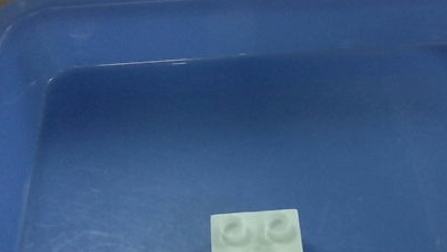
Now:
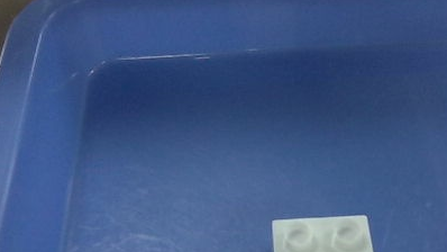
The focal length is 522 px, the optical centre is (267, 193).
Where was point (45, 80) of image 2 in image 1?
[4, 88]
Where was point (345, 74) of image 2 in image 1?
[290, 79]
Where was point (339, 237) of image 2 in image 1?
[270, 229]
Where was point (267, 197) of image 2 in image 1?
[213, 194]
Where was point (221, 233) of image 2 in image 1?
[168, 228]
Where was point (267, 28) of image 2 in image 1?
[216, 37]
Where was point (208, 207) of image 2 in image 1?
[157, 204]
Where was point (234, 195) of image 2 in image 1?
[181, 193]
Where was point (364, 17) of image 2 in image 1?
[307, 25]
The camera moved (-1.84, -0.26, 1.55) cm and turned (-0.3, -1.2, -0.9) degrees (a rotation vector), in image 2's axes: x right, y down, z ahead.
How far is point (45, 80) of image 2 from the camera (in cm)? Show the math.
Same point in image 1: (4, 88)
Lens distortion: small
Without the rotation = (4, 88) rotated by (0.3, 1.2, 0.9) degrees = (19, 82)
Parallax in x = 19 - 45 = -26 px
Pixels from centre = 19 - 267 = -248 px
Depth = (focal length * move right - pixels from centre * move ahead) / parallax = (522 * (-1.84) - (-248) * 1.55) / (-26) = (-960.48 - (-384.4)) / (-26) = -576.08 / (-26) = 22.2 cm
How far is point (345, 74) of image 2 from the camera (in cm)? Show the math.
Same point in image 1: (290, 79)
Lens distortion: small
Without the rotation = (290, 79) rotated by (0.3, 1.2, 0.9) degrees = (303, 76)
Parallax in x = 303 - 345 = -42 px
Pixels from centre = 303 - 267 = 36 px
Depth = (focal length * move right - pixels from centre * move ahead) / parallax = (522 * (-1.84) - 36 * 1.55) / (-42) = (-960.48 - 55.8) / (-42) = -1016.28 / (-42) = 24.2 cm
